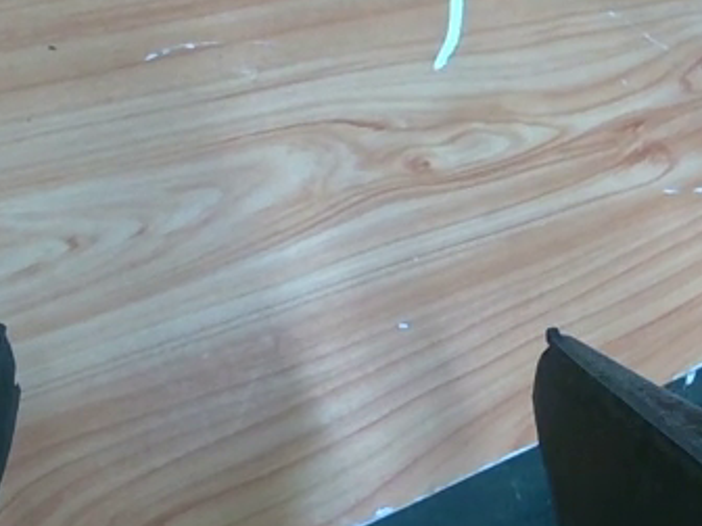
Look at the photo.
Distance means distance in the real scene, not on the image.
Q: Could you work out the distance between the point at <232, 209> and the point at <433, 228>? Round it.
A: 5 centimetres
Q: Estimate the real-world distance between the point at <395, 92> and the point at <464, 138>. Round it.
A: 2 centimetres
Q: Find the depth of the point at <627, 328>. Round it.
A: 24 centimetres
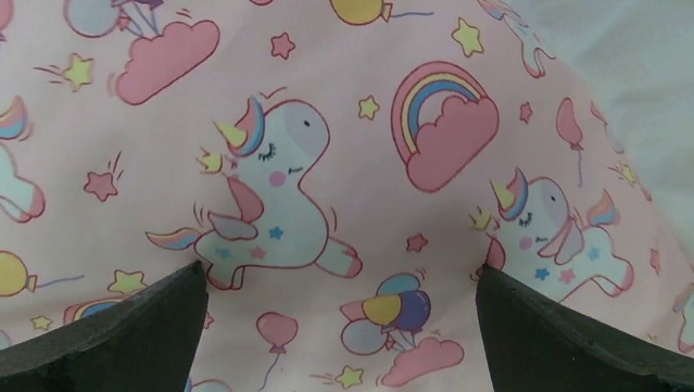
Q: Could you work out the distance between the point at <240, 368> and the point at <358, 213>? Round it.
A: 7 centimetres
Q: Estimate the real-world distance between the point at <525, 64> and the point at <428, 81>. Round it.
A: 4 centimetres
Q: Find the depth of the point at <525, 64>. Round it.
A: 15 centimetres
